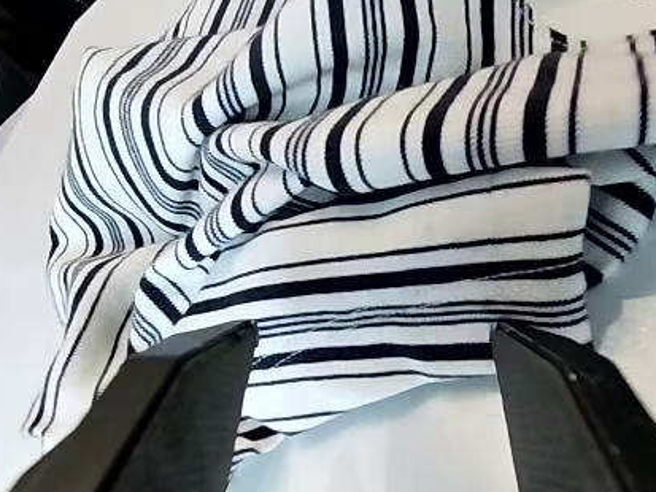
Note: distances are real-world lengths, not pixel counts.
- What's the length of the vector from the spot at (111, 96) to the spot at (231, 345)? No need to be exact.
- 14 cm.
- Which has the larger distance to the camera, the spot at (407, 203) or the spot at (231, 345)?
- The spot at (407, 203).
- how far away is the spot at (178, 391) from the camera in this shot
No need to be exact.
- 7 cm.
